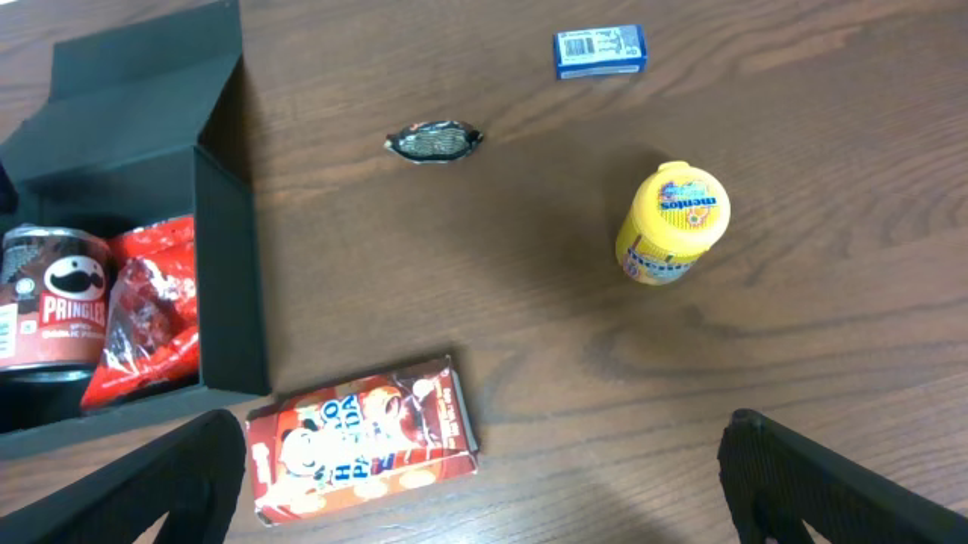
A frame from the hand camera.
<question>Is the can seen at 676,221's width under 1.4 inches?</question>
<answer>no</answer>
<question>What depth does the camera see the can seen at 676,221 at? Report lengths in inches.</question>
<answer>~11.5 inches</answer>
